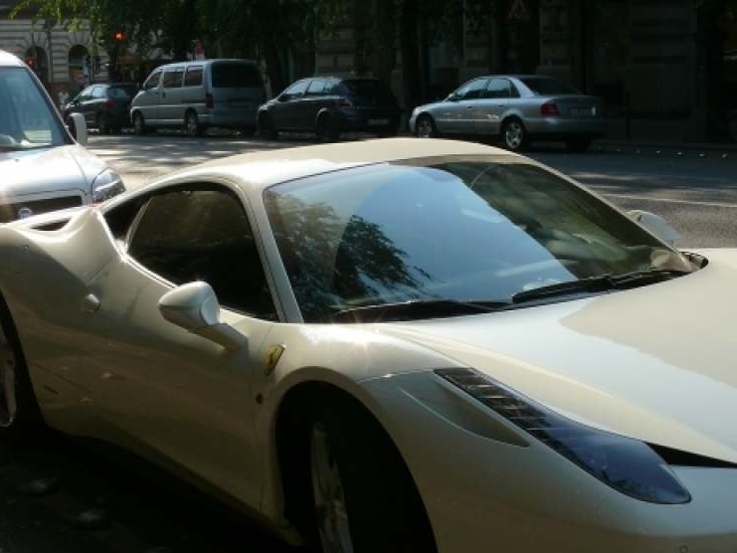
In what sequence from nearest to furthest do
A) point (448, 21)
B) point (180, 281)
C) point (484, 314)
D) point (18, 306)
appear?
point (484, 314), point (180, 281), point (18, 306), point (448, 21)

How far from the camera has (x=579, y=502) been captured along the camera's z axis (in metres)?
3.41

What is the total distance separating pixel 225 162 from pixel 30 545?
1533 mm

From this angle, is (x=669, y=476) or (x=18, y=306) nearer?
(x=669, y=476)

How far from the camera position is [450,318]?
14.0 feet

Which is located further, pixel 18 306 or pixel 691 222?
pixel 691 222

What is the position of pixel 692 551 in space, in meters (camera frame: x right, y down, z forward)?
(0.75, 0.63, 3.36)

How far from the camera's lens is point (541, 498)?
11.3 feet

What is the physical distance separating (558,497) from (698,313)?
3.70ft

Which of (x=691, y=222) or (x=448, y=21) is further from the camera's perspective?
(x=448, y=21)

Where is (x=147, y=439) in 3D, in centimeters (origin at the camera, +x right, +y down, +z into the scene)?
(-76, 56, 513)

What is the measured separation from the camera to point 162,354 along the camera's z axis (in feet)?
16.2

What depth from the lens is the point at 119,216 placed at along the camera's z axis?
19.0 ft

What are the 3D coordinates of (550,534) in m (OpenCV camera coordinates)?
(0.43, 0.61, 3.44)

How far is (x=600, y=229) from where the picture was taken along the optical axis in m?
5.10

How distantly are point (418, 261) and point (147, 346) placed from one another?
3.41ft

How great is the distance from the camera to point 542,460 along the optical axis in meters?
3.49

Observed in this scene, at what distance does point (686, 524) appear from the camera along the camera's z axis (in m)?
3.36

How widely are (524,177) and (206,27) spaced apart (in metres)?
37.7

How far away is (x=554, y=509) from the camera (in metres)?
3.43

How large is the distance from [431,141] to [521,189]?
0.57m

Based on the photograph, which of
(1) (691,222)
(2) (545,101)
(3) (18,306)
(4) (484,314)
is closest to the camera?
(4) (484,314)

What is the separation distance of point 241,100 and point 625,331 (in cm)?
3365
